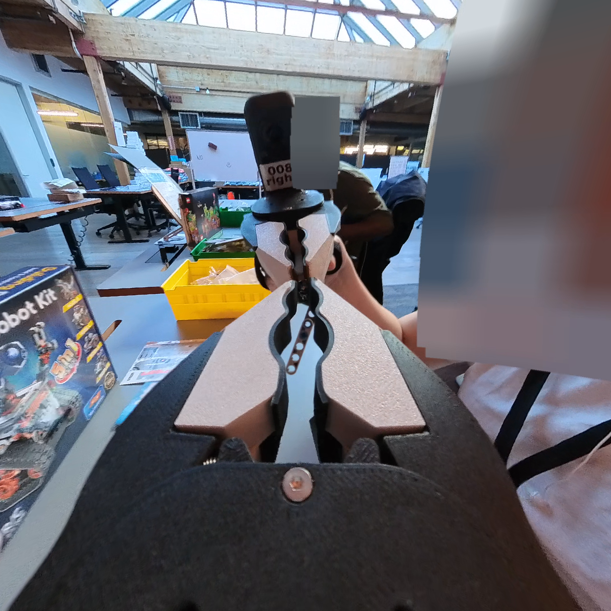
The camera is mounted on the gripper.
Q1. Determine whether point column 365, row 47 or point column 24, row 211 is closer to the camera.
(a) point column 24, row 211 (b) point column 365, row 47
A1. (a)

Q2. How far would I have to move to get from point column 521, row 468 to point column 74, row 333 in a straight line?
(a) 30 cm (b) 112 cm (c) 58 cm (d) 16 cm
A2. (c)

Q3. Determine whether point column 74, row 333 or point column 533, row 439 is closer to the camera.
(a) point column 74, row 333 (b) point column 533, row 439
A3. (b)

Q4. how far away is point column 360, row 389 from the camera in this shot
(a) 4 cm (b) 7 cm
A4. (b)

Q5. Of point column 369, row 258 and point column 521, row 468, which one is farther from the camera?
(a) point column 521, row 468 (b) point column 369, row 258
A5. (b)

